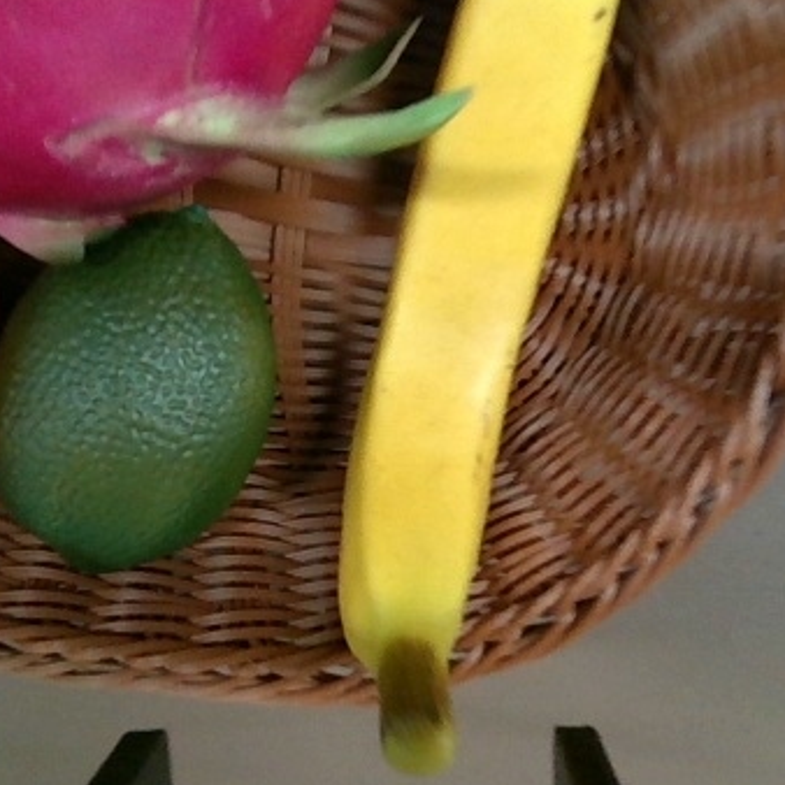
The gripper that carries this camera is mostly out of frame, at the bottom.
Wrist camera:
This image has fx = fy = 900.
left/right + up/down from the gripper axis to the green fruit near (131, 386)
2.1 inches left / 2.6 inches up
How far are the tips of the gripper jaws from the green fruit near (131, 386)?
about 3.7 inches
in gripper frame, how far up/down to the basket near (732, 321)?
3.2 inches up
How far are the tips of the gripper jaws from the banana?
about 4.2 inches
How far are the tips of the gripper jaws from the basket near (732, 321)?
about 5.2 inches
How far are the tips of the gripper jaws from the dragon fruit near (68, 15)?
about 5.3 inches
